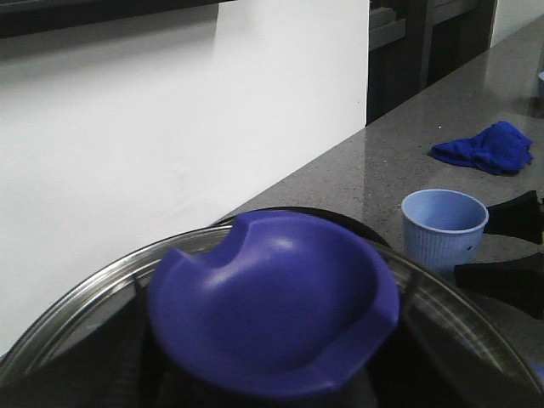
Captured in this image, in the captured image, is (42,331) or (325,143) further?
(325,143)

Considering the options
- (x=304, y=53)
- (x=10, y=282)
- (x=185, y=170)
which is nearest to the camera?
(x=10, y=282)

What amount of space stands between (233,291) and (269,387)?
0.094 feet

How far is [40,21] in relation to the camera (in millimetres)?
326

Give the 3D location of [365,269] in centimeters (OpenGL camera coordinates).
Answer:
(2.2, -1.9, -9.7)

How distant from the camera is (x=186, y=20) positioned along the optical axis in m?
0.505

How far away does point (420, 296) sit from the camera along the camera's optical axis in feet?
0.560

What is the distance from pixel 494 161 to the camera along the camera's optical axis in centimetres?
69.9

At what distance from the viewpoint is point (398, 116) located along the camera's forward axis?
966 mm

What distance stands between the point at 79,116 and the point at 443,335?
0.432 m

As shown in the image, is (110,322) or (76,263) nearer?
(110,322)

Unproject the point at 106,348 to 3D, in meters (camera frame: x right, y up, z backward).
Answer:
(-0.028, -0.028, -0.072)

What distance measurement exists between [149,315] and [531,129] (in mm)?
934

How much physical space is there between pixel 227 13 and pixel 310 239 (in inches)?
19.98

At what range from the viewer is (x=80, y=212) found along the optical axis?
0.459m

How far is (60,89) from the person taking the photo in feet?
1.351

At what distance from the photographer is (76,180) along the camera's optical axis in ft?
1.464
